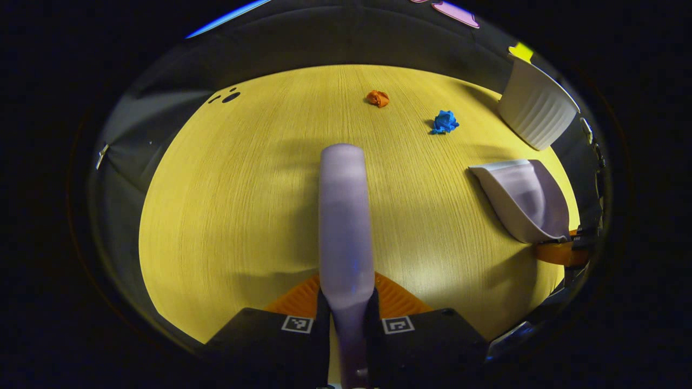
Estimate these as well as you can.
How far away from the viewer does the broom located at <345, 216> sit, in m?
0.113 m

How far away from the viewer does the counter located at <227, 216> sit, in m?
0.164 m

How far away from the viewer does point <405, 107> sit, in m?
0.245 m

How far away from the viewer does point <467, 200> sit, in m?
0.170 m

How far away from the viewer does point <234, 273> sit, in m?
0.136 m

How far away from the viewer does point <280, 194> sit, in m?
0.175 m

